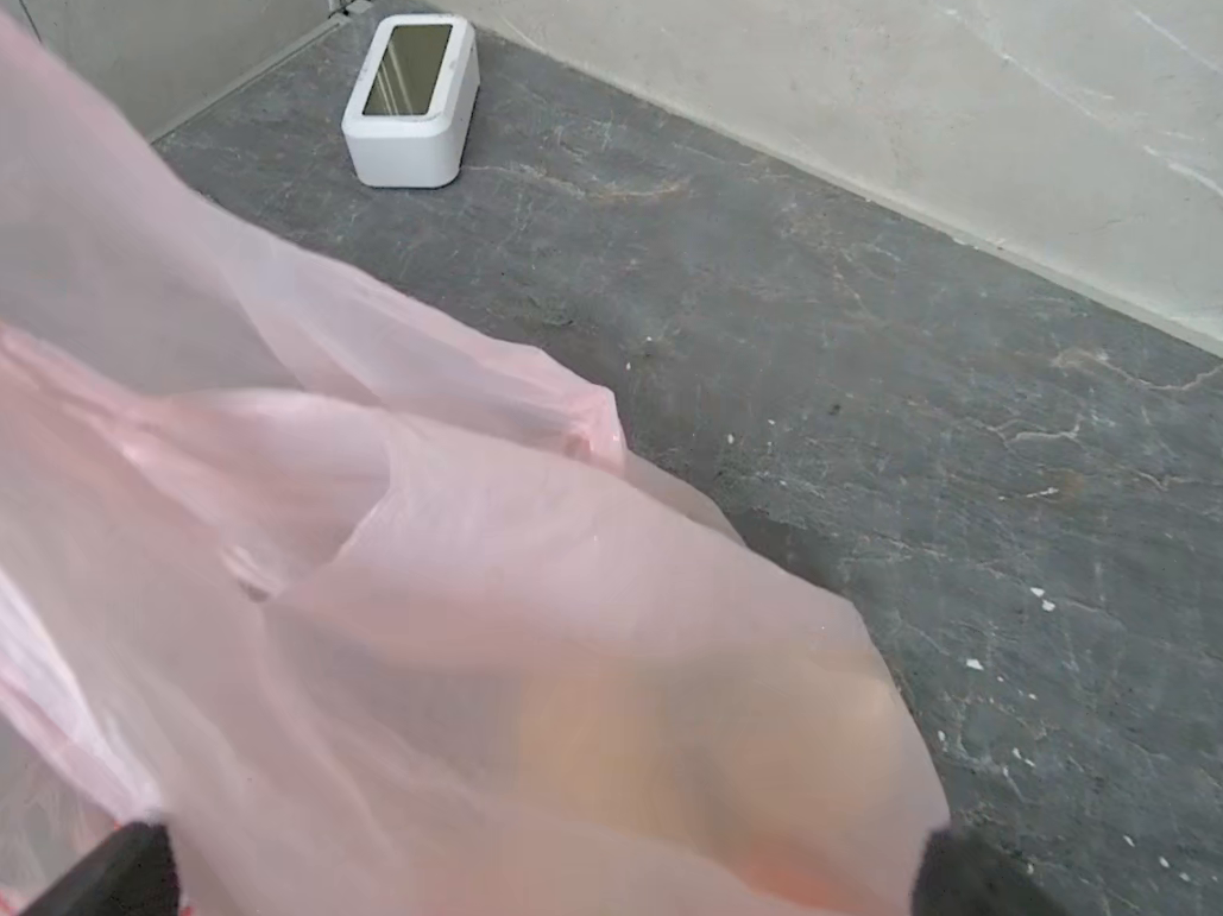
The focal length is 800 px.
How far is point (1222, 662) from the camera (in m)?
0.373
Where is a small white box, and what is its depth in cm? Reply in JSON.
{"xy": [404, 122], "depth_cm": 53.0}
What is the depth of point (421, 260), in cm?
52.6
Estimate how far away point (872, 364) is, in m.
0.473
